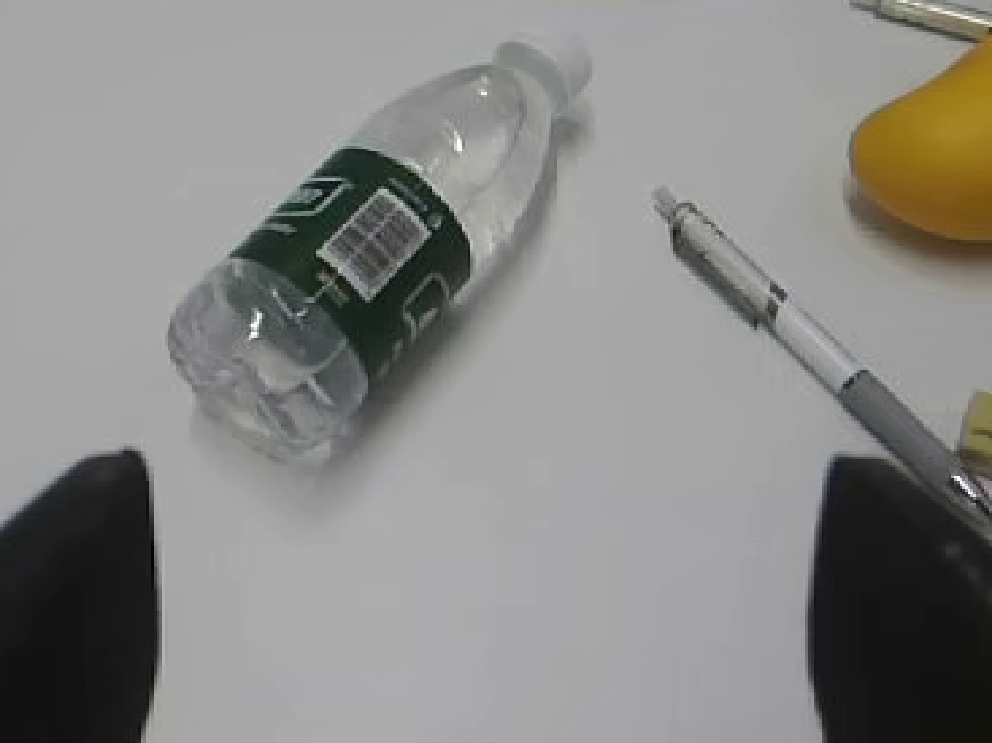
<question>Which of these is closer to the viewer: the bottle at <301, 322> or the silver pen at <714, 258>?</question>
<answer>That's the bottle.</answer>
<question>Jaw opening for the bottle at <301, 322>? Roughly is fine.</question>
<answer>Roughly 6 cm.</answer>
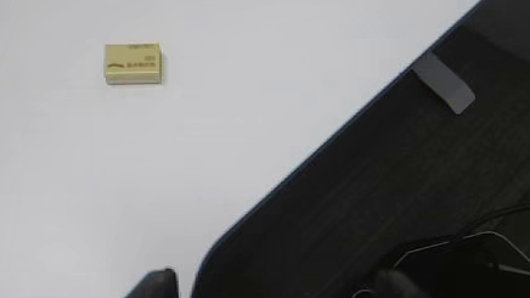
<question>Jaw opening for the eraser at <130, 62>? Roughly is fine.</question>
<answer>Roughly 3 cm.</answer>
